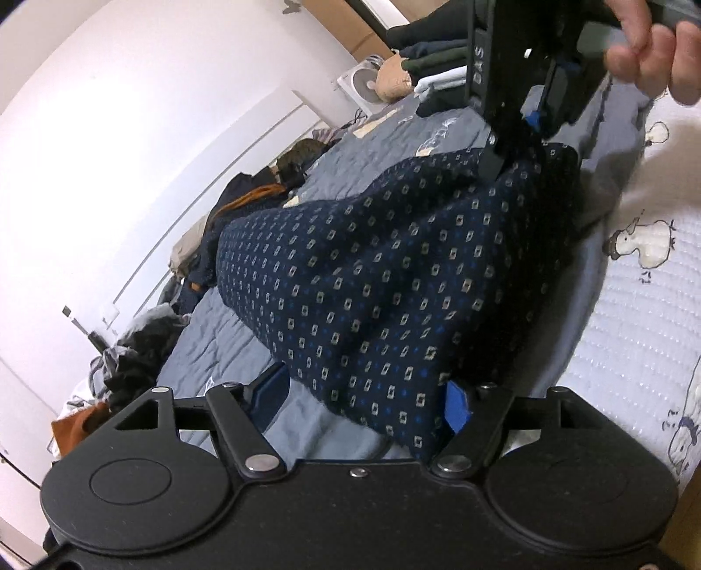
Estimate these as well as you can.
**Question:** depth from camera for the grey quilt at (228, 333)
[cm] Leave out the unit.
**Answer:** 50.0

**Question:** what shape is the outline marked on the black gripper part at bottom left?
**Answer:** round

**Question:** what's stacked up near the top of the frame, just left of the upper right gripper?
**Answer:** folded clothes

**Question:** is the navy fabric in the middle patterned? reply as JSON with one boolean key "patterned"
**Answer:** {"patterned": true}

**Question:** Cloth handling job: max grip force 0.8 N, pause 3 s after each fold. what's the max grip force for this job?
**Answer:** 0.8 N

